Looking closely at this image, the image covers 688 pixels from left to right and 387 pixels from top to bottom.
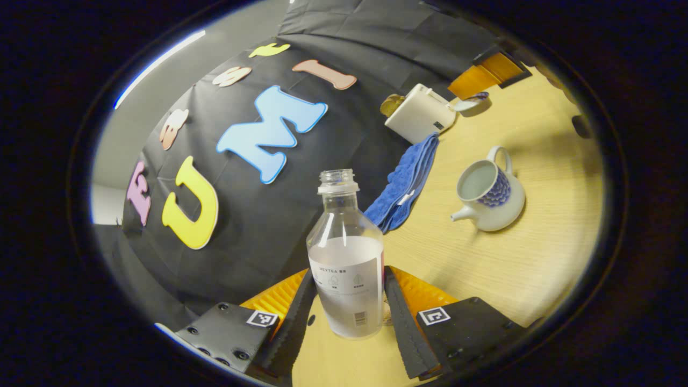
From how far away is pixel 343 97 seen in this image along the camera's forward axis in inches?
23.13

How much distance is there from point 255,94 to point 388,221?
0.732 meters

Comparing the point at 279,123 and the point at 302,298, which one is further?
the point at 279,123

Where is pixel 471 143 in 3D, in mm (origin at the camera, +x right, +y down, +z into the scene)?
(289, -134, 295)

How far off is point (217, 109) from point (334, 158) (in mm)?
584

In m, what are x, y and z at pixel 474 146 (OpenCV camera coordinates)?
(0.282, -0.120, 0.280)

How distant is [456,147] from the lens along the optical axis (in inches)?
14.00

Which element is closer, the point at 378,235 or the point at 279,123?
the point at 378,235

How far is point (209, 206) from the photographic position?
487mm

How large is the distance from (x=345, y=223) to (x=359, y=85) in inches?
29.19

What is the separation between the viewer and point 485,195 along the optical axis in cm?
12.8

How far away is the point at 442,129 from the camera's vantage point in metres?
0.440

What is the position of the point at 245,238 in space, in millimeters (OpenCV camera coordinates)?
(-337, 170, 502)

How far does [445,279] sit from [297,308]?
0.642 feet

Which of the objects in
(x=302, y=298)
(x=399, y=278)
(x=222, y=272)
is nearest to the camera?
(x=302, y=298)

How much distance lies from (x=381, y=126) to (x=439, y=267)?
0.584 meters

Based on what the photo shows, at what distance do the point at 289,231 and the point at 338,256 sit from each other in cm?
46.8

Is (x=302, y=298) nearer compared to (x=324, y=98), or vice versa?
(x=302, y=298)

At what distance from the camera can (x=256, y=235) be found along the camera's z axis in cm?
51.1

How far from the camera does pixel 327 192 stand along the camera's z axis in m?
0.117

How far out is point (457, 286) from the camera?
148 millimetres

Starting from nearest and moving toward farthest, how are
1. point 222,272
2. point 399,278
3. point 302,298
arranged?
point 302,298, point 399,278, point 222,272

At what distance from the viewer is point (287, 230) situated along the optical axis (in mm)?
531
